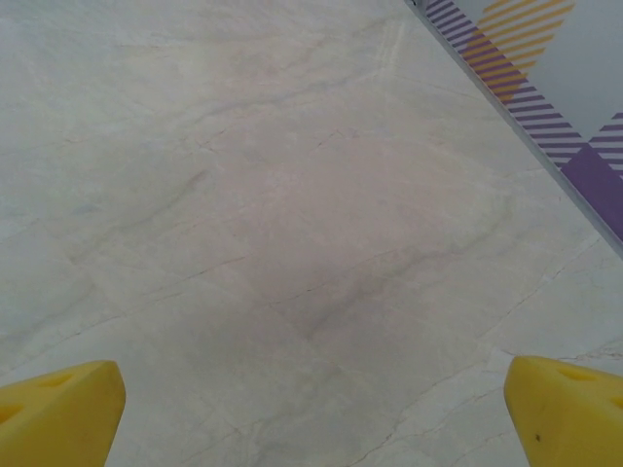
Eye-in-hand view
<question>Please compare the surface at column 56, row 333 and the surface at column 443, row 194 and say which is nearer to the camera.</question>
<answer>The surface at column 56, row 333.</answer>
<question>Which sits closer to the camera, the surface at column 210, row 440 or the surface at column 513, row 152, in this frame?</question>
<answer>The surface at column 210, row 440.</answer>
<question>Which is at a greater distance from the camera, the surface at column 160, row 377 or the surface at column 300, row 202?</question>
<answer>The surface at column 300, row 202.</answer>
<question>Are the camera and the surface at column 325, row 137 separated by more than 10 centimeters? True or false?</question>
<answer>True.</answer>
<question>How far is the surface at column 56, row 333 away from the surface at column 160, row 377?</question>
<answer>Around 5.9 centimeters.</answer>
